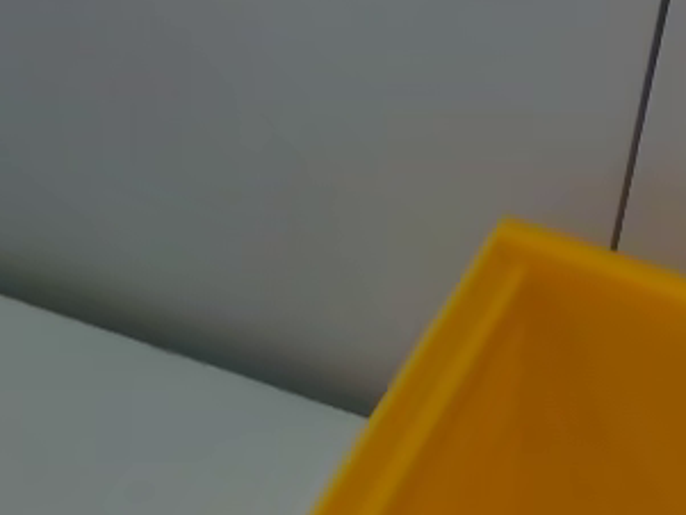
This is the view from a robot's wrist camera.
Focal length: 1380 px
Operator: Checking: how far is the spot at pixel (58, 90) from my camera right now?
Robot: 405mm
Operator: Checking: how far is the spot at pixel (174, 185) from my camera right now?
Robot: 411mm
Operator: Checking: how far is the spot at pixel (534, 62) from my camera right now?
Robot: 335mm
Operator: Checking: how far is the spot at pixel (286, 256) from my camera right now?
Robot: 412mm
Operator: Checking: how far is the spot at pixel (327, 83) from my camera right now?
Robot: 364mm
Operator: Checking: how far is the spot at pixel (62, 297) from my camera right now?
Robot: 468mm
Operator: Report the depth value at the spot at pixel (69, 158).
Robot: 421mm
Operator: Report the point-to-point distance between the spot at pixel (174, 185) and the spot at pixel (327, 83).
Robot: 70mm
